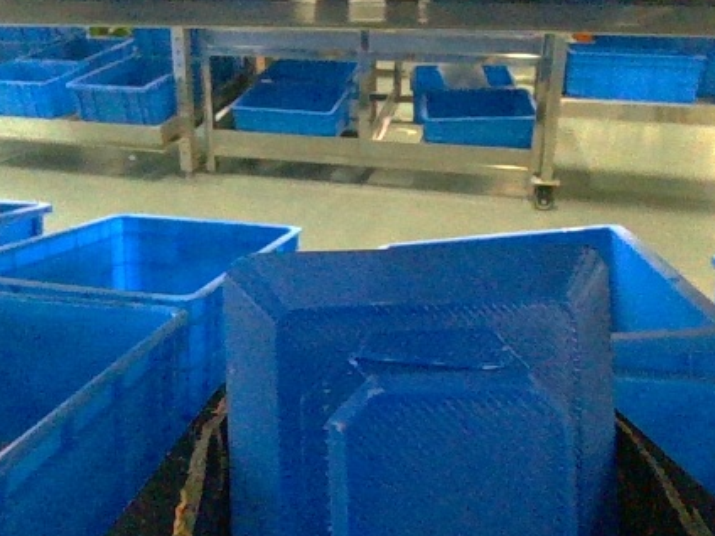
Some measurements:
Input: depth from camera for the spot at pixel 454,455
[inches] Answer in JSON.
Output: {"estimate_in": 2.7}
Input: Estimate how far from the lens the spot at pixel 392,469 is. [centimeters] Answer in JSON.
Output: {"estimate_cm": 6.8}
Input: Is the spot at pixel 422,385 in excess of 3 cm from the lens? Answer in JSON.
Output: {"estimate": true}
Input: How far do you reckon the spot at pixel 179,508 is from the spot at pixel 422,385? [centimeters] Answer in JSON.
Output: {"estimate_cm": 2.6}
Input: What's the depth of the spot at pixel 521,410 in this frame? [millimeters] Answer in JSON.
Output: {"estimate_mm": 68}
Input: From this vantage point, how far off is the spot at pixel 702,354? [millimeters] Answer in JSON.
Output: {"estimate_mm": 546}
